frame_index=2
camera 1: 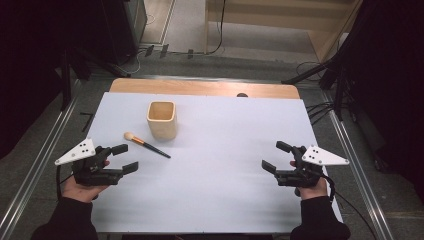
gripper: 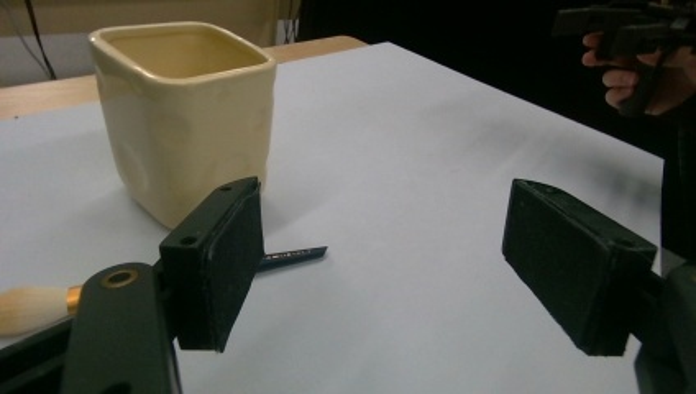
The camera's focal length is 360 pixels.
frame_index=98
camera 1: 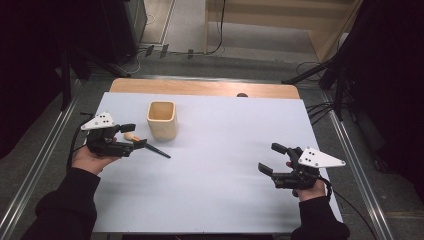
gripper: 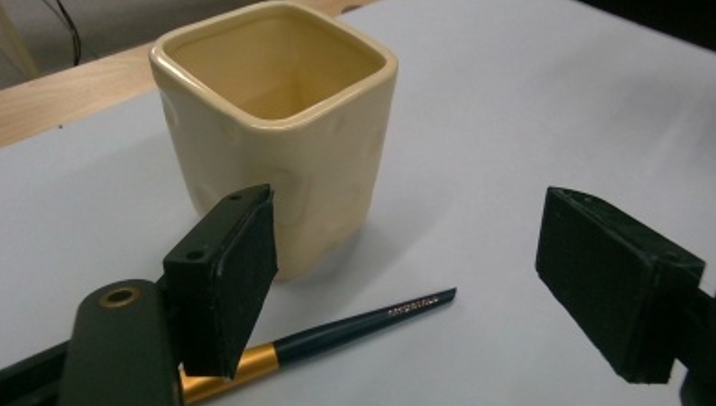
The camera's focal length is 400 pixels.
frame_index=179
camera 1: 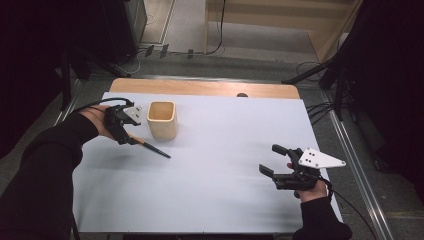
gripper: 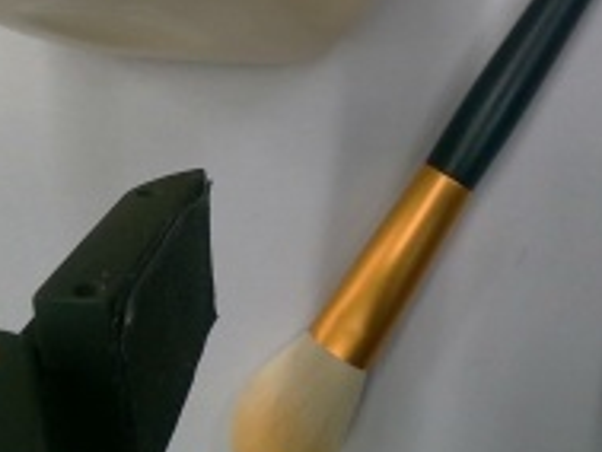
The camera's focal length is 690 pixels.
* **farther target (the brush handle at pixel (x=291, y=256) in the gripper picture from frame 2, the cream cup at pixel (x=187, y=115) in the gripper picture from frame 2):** the brush handle
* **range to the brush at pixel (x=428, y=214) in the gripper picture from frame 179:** 154 millimeters
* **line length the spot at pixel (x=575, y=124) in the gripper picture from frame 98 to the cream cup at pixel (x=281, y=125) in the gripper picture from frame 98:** 314 millimeters
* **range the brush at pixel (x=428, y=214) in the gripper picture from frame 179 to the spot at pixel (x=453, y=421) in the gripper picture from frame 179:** 50 millimeters
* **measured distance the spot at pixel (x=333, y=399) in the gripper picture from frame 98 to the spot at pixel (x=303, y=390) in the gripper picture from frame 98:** 15 millimeters
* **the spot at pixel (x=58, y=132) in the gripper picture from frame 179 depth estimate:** 177 millimeters
